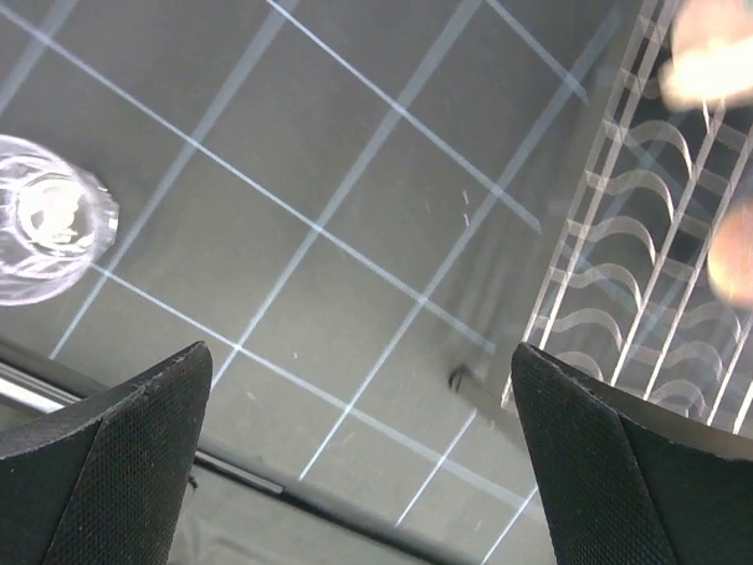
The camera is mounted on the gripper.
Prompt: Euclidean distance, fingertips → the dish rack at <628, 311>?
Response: 13.2 in, roughly.

